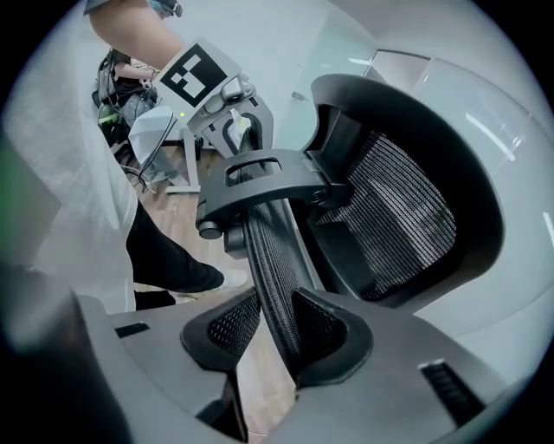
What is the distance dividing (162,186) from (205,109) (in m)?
1.376

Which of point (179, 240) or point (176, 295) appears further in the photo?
point (179, 240)

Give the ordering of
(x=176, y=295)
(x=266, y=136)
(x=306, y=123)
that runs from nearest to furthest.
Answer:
(x=266, y=136), (x=176, y=295), (x=306, y=123)

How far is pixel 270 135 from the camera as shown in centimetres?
18.6

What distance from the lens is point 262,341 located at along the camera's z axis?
2.057 feet

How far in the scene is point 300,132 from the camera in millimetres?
1715

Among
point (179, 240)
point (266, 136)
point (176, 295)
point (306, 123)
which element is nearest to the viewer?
point (266, 136)

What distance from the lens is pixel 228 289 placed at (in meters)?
0.750

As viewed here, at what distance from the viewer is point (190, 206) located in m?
0.984

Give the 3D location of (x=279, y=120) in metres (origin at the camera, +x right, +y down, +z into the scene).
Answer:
(0.016, -1.351, 1.513)

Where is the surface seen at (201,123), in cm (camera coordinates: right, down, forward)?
(-10.5, -13.4, 14.0)

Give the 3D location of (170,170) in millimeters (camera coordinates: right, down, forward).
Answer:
(-1010, -479, 986)

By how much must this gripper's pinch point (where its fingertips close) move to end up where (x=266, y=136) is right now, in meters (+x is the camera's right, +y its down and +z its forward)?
(-0.011, -0.185, 0.077)

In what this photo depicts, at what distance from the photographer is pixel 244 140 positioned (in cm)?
18.9

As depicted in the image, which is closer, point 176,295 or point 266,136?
point 266,136

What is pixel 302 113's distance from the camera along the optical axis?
1469 mm

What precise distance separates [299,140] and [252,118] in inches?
80.07

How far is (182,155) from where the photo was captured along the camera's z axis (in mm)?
1348

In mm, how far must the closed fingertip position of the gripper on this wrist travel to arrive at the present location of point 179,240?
1002

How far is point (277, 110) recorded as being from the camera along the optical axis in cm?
138.6

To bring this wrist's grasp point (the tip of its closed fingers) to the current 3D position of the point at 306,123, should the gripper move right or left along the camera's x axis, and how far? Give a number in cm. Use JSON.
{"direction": "right", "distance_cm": 42.5}

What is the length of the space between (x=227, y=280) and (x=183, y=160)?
1.487 meters

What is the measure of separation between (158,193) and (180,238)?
1.850 ft

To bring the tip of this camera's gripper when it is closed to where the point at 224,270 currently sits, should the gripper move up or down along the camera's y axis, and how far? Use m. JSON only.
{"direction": "down", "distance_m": 0.274}

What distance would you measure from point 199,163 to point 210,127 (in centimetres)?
155.9

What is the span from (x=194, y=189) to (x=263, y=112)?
1.137 metres
